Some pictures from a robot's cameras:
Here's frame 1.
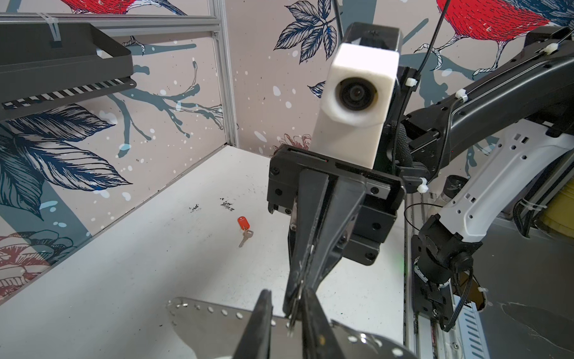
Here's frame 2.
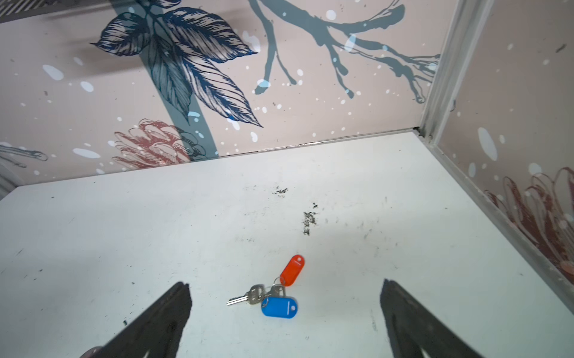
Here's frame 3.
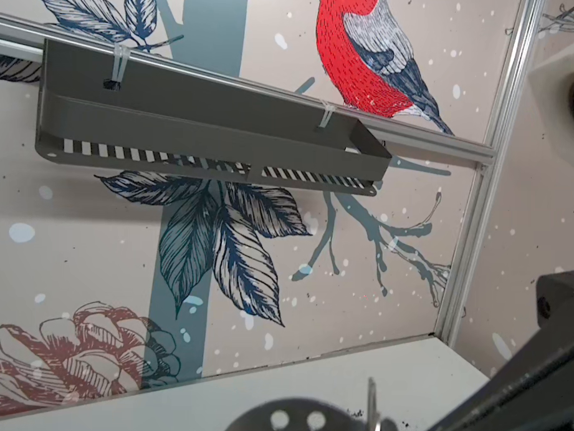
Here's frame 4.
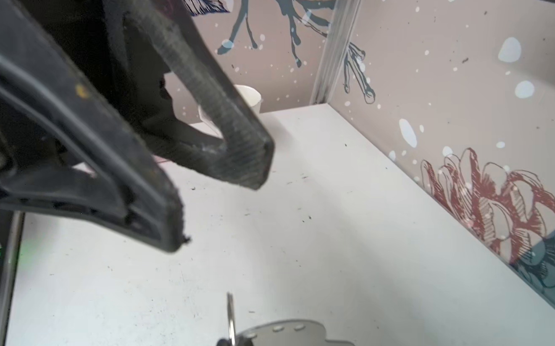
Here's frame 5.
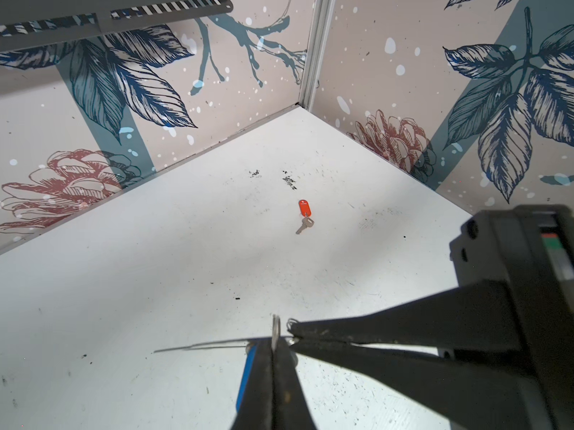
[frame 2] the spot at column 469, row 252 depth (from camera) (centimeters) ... 28.9
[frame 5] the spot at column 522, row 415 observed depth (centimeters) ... 7.4
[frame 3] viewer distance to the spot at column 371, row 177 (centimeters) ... 58.3
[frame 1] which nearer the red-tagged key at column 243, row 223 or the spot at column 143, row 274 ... spot at column 143, row 274
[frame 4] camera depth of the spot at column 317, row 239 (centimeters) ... 47.1
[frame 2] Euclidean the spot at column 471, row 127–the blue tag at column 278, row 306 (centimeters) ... 48.8
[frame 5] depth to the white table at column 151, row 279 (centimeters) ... 42.8
